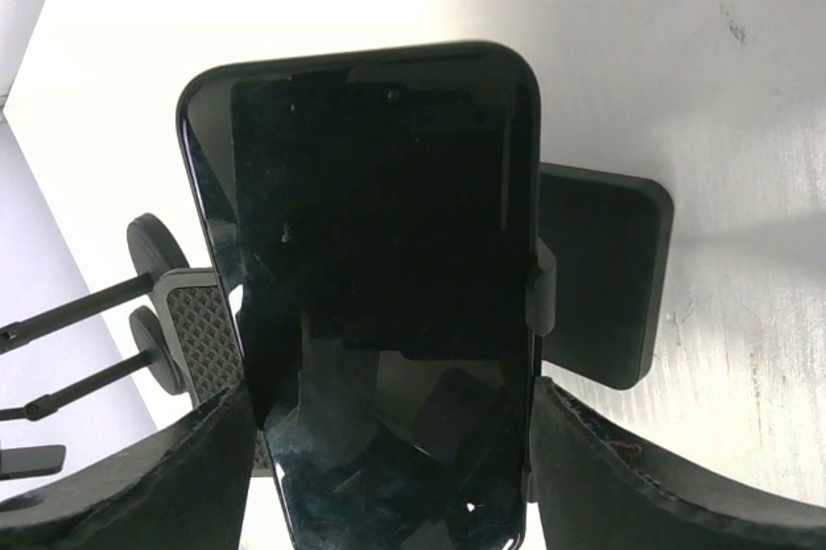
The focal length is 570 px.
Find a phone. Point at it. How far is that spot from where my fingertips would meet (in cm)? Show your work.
Where the fingertips would meet: pixel (396, 389), depth ~ 14.9 cm
Phone: pixel (360, 152), depth ~ 11.1 cm
Forward = object depth - fingertip depth = 11.1 - 14.9 = -3.8 cm
Right of the fingertips ~ -0.7 cm
Down from the fingertips ~ -5.1 cm
Total distance = sqrt(forward**2 + right**2 + down**2) = sqrt((-3.8)**2 + (-0.7)**2 + (-5.1)**2) = 6.4 cm
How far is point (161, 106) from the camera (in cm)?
37.7
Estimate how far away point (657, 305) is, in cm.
17.1
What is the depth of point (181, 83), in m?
0.34
